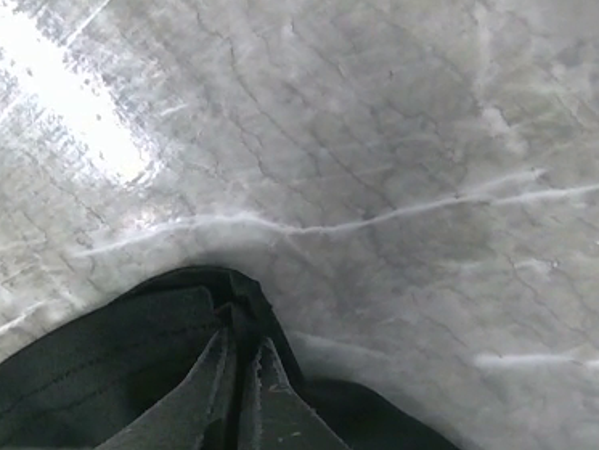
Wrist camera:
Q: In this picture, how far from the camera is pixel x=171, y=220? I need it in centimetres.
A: 14.9 cm
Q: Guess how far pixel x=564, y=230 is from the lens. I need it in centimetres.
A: 15.0 cm
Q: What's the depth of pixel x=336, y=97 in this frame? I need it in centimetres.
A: 14.0 cm
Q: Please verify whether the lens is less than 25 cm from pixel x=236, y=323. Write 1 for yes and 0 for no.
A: 1
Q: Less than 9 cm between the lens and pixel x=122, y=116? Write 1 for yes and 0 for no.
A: 0
